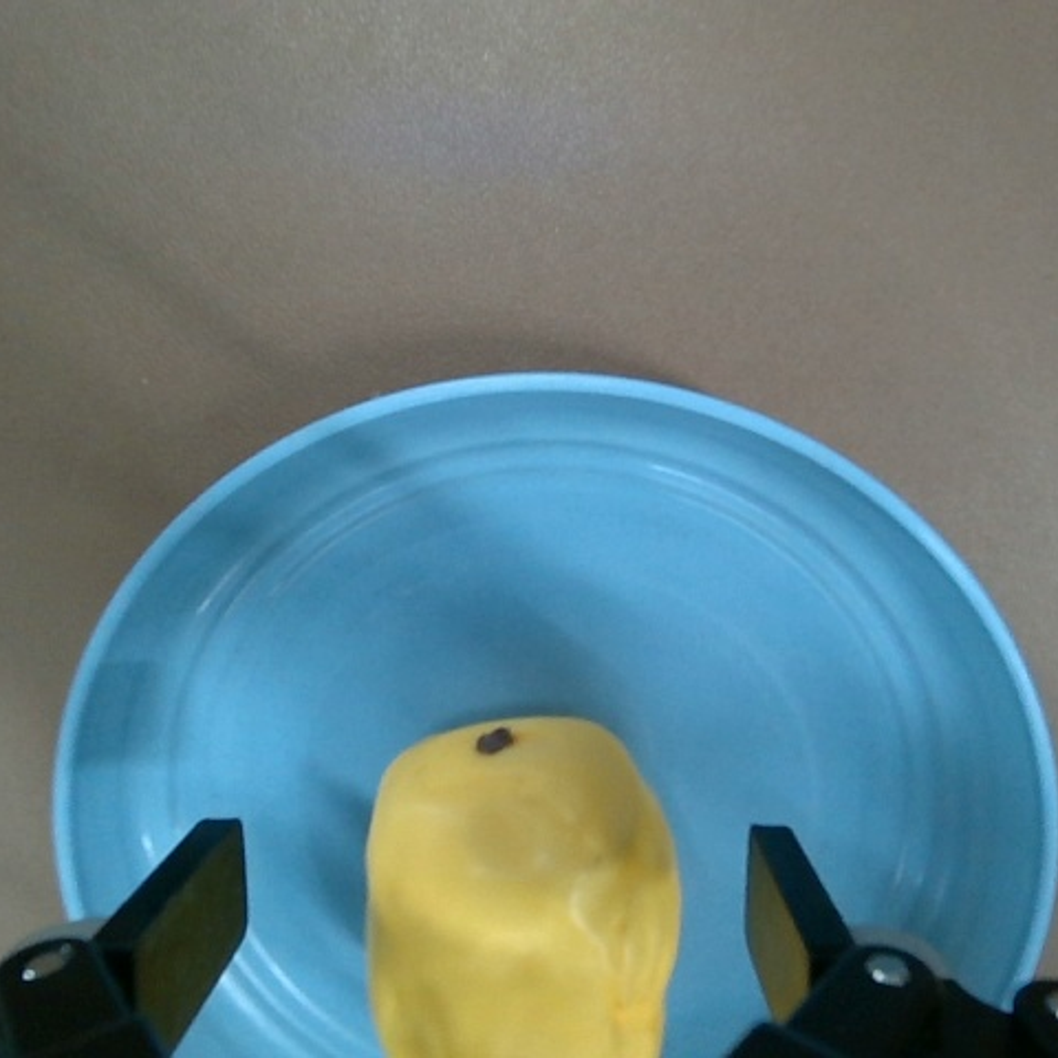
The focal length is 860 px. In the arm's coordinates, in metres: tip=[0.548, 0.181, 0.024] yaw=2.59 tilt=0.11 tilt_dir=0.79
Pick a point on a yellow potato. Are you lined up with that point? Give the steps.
Yellow potato: pixel (523, 880)
Spot straight below the gripper: (504, 842)
Gap right in the picture ≈ 0.005 m
Gap up in the picture ≈ 0.009 m (measured parallel to the ground, though from here the point appears below the landing spot)
Picture right, in the arm's axes = (cos(yaw), sin(yaw)) = (cos(2.59), sin(2.59)) = (-0.852, 0.524)
Picture up, in the arm's axes = (-sin(yaw), cos(yaw)) = (-0.524, -0.852)
Move = gap right × picture right + gap up × picture up = 0.005 × (-0.852, 0.524) + 0.009 × (-0.524, -0.852) = (-0.009, -0.005) m
New position = tip + move = (0.548, 0.181) + (-0.009, -0.005) = (0.539, 0.176) m
Distance to move = √((-0.009)² + (-0.005)²) = 0.010 m
Lined up (within 0.02 m)? 0.010 < 0.02, so yes
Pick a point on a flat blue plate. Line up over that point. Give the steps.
Flat blue plate: pixel (556, 532)
Spot straight below the gripper: (504, 842)
Gap right in the picture ≈ 0.010 m
Gap up in the picture ≈ 0.058 m
Picture right, in the arm's axes = (cos(yaw), sin(yaw)) = (cos(2.59), sin(2.59)) = (-0.852, 0.524)
Picture up, in the arm's axes = (-sin(yaw), cos(yaw)) = (-0.524, -0.852)
Move = gap right × picture right + gap up × picture up = 0.010 × (-0.852, 0.524) + 0.058 × (-0.524, -0.852) = (-0.039, -0.044) m
New position = tip + move = (0.548, 0.181) + (-0.039, -0.044) = (0.509, 0.137) m
Distance to move = √((-0.039)² + (-0.044)²) = 0.059 m
Lined up to begin with (within 0.02 m)? 0.059 ≥ 0.02, so no
